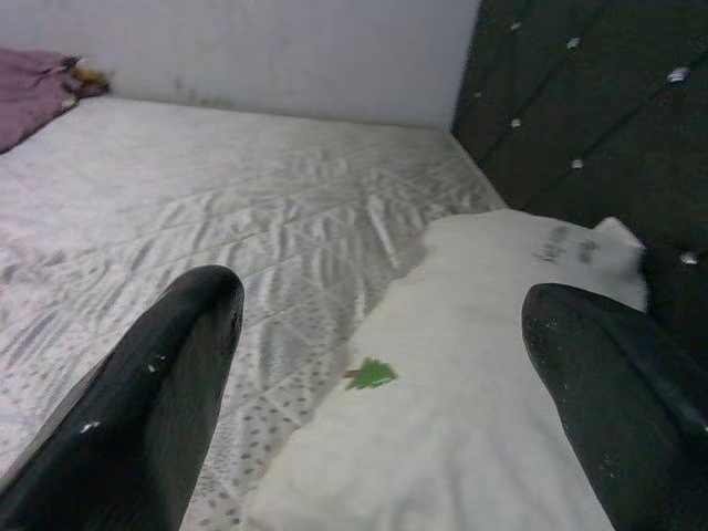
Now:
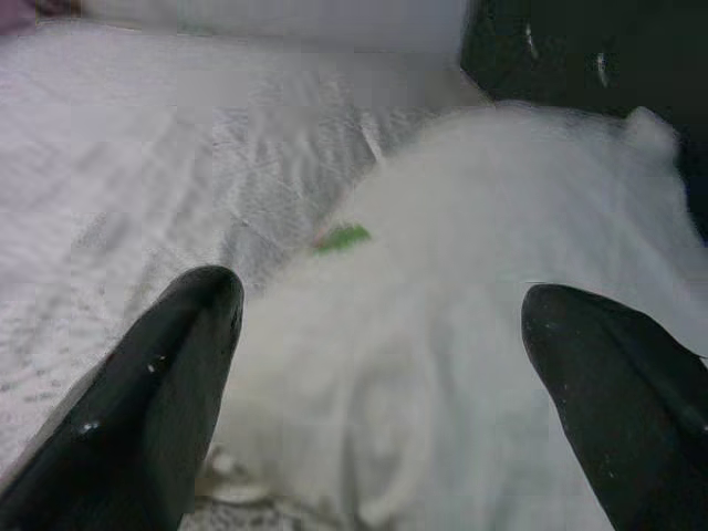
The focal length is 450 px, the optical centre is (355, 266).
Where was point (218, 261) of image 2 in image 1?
[257, 361]
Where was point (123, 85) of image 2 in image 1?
[154, 170]
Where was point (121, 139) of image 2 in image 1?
[160, 233]
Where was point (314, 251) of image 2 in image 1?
[349, 385]
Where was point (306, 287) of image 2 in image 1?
[350, 420]
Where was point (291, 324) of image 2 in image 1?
[341, 455]
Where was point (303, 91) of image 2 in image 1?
[315, 171]
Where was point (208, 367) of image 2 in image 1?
on the gripper
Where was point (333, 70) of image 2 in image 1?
[340, 146]
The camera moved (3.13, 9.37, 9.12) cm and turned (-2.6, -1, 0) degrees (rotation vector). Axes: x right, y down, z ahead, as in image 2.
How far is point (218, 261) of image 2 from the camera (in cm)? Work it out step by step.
Same point in image 1: (257, 361)
Lens distortion: small
Without the rotation = (257, 361) rotated by (2.6, 1, 0) degrees = (266, 340)
Disparity in y = 340 - 261 = 79 px
Pixels from centre = 340 - 266 = 74 px
Depth = (focal length * move down - pixels from centre * move ahead) / disparity = (450 * 9.37 - 74 * 9.12) / 79 = (4216.5 - 674.88) / 79 = 3541.62 / 79 = 44.8 cm
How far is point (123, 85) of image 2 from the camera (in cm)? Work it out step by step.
Same point in image 1: (154, 170)
Lens distortion: small
Without the rotation = (154, 170) rotated by (2.6, 1, 0) degrees = (161, 149)
Disparity in y = 149 - 85 = 64 px
Pixels from centre = 149 - 266 = -117 px
Depth = (focal length * move down - pixels from centre * move ahead) / disparity = (450 * 9.37 - (-117) * 9.12) / 64 = (4216.5 - (-1067.04)) / 64 = 5283.54 / 64 = 82.6 cm
